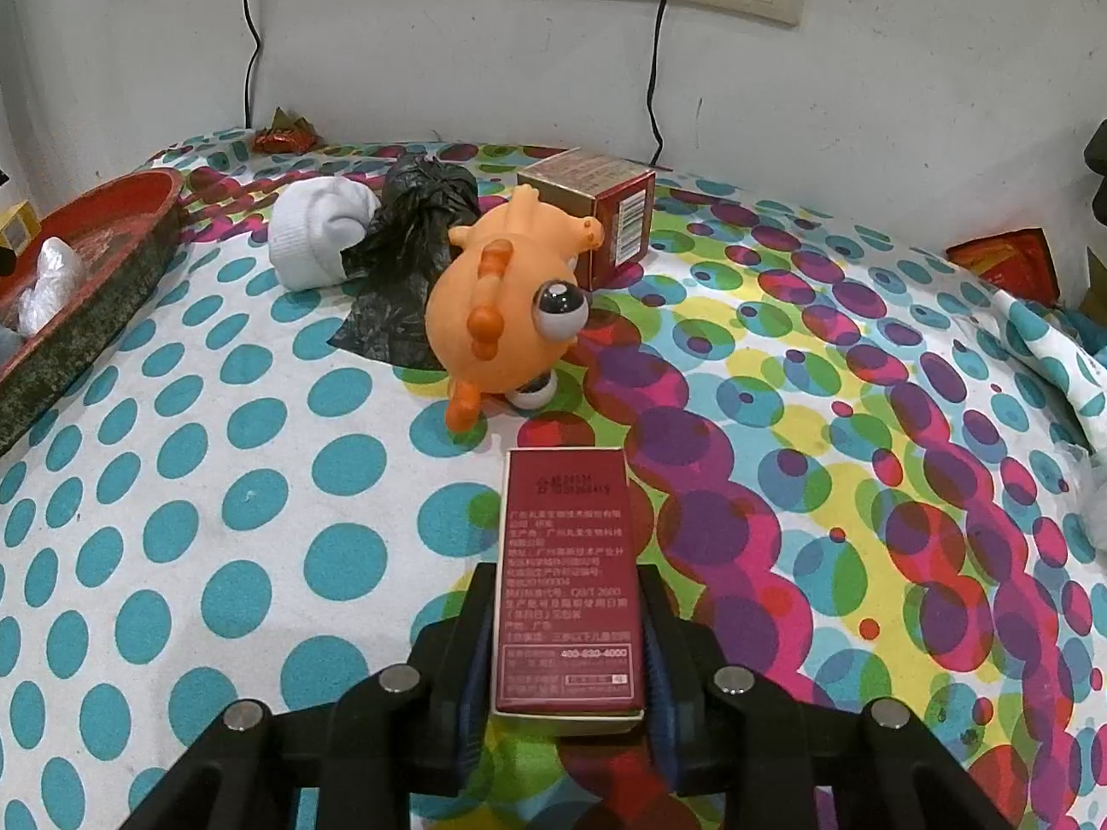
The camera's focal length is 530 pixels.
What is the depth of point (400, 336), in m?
0.18
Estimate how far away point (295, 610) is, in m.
0.12
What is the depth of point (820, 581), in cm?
13.0
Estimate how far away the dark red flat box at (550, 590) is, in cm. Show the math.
Real size ≈ 2.8 cm
Edges: (496, 590), (640, 590)
Size in pixels = 640 - 496 = 144 px
Depth = focal length × real size / size in pixels = 530 × 2.8 / 144 = 10.3 cm
